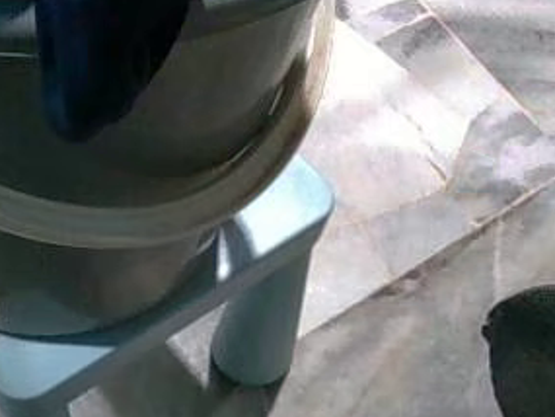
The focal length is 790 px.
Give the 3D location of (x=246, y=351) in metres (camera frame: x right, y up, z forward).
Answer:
(-0.029, -0.134, 0.732)

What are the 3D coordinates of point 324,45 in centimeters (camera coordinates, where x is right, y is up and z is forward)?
(2.3, 8.2, 42.3)

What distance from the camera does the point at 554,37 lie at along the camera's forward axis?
1.182m

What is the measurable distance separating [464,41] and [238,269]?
2.338ft

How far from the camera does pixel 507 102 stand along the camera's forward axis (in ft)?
3.575

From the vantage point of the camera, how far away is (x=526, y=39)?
1.166m

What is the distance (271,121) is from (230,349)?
0.394 m

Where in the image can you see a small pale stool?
(246, 287)

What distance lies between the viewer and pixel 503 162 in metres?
1.029

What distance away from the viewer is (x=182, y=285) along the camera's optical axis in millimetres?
513

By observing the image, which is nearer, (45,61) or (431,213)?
(45,61)

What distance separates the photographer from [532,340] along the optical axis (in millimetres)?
95

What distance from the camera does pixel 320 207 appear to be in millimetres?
582

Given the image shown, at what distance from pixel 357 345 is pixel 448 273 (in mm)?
150

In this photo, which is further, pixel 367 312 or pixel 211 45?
pixel 367 312

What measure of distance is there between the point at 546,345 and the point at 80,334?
0.422m

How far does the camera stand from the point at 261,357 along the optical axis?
2.428ft
